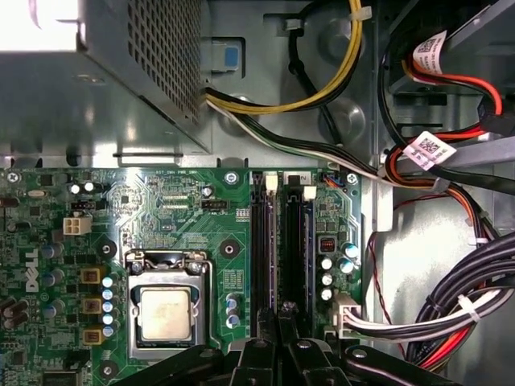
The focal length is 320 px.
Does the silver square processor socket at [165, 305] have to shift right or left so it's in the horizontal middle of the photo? right
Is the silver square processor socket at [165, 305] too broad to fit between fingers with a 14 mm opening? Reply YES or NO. YES
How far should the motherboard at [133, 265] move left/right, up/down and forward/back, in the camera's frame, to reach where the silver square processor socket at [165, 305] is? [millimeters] 20 to the right, 24 down, 2 back
